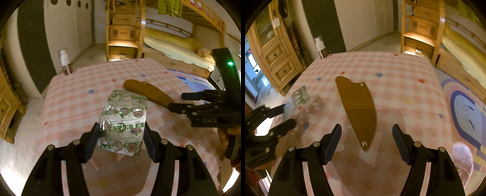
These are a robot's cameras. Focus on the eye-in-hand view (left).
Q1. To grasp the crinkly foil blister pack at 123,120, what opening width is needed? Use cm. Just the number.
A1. 6

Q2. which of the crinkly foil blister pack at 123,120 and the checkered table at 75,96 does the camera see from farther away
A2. checkered table

